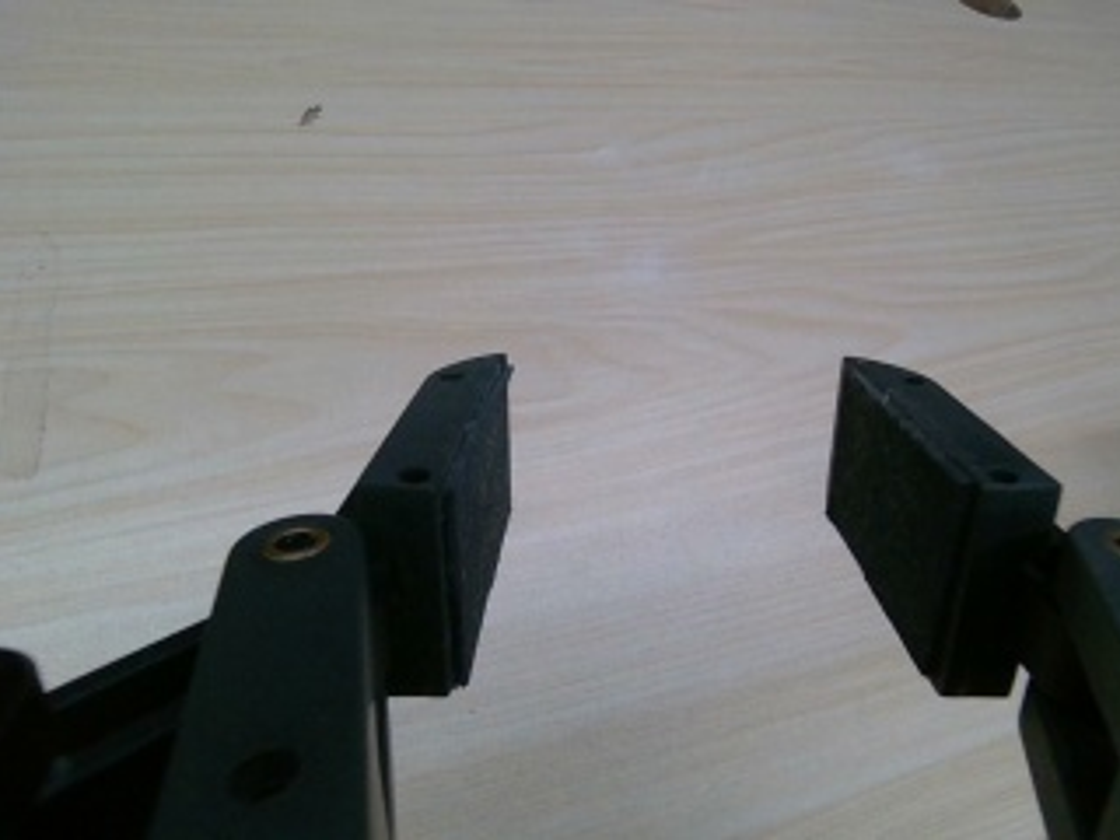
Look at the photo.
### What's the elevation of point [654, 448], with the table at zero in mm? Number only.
0

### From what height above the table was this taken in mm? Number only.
177

